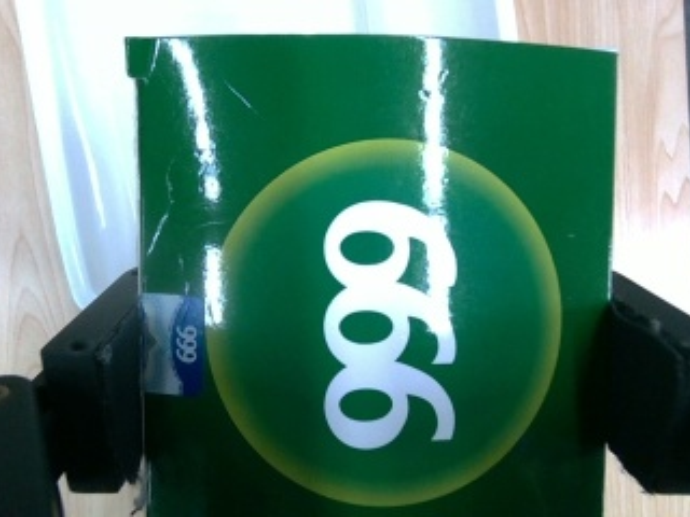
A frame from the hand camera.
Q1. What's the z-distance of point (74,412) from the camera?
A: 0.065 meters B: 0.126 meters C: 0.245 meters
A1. A: 0.065 meters

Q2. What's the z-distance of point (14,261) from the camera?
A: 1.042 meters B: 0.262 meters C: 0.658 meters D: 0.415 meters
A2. B: 0.262 meters

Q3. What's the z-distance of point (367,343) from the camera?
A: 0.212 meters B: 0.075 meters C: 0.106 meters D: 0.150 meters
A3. B: 0.075 meters

